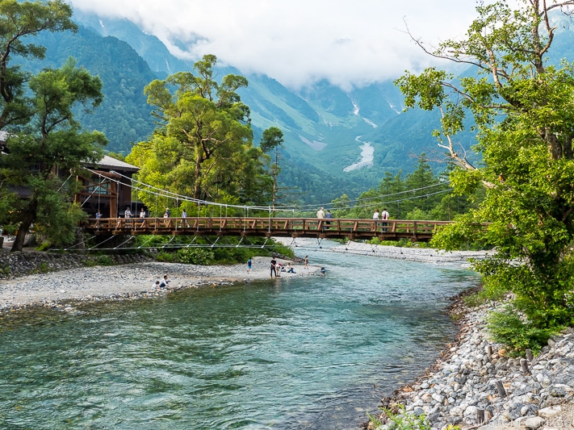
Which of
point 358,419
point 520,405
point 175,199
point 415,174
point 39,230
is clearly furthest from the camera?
point 415,174

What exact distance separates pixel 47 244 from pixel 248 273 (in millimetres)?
13359

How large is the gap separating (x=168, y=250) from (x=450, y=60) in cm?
2747

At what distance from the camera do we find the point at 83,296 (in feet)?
67.7

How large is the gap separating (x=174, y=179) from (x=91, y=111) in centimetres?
1012

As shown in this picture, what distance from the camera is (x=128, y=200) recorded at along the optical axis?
40837mm

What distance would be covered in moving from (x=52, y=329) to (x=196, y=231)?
14192 mm

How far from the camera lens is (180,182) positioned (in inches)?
1510

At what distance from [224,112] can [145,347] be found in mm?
29824

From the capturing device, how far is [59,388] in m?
9.78

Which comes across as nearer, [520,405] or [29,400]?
[520,405]

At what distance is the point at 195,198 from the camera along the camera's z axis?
3865 cm

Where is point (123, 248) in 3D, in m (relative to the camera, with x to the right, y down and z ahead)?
(-11.85, 2.45, 31.51)

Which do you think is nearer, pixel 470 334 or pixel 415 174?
pixel 470 334

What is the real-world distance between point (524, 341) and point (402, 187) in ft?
232

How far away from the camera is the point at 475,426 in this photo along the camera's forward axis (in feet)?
21.2

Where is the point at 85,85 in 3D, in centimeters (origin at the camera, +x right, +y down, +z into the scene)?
(-1270, -822, 2756)

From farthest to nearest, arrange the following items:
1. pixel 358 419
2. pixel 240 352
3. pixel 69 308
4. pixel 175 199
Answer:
pixel 175 199, pixel 69 308, pixel 240 352, pixel 358 419

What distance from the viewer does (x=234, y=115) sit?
46.6m

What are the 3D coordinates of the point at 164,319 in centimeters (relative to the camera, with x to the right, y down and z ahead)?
(-474, 402, 1682)

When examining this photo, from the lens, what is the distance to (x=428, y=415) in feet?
25.2

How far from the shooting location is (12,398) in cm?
923

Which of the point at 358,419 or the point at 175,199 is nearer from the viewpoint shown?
the point at 358,419
